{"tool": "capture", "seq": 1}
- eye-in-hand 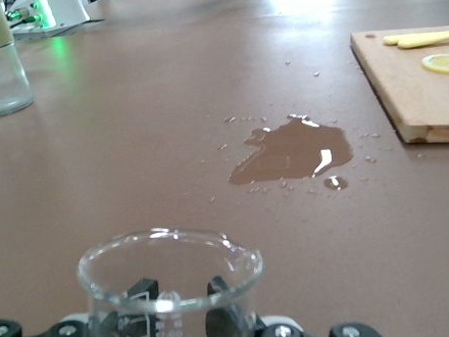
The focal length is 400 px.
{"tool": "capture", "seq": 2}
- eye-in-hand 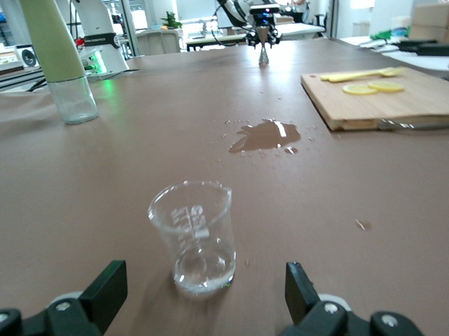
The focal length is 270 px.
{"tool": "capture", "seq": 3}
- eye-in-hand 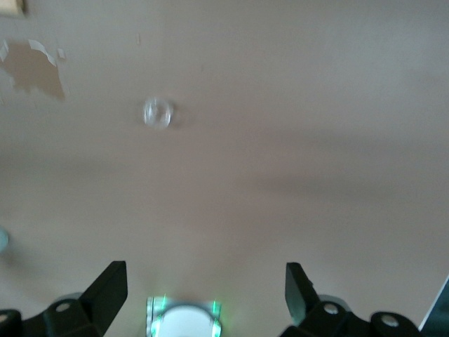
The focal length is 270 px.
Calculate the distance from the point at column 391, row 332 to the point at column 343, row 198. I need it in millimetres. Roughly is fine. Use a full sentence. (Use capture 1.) The straight-line distance between the point at column 391, row 332 and the point at column 343, row 198 is 106 mm.
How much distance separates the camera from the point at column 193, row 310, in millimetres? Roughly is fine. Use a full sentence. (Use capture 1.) From where the picture was taken, the point at column 193, row 310 is about 103 mm away.
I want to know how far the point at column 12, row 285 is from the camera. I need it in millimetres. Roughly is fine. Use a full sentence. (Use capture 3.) Along the camera's viewing axis, the point at column 12, row 285 is 686 mm out.
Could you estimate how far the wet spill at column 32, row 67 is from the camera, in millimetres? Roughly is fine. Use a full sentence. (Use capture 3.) Measured from the camera, the wet spill at column 32, row 67 is 502 mm away.
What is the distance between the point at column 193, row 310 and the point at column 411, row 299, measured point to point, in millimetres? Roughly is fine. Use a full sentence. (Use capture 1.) The estimated distance from the point at column 411, row 299 to the point at column 193, row 310 is 144 mm.
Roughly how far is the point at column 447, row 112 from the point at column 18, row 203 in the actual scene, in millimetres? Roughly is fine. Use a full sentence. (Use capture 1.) distance from the point at column 447, row 112 to the point at column 18, row 203 is roughly 362 mm
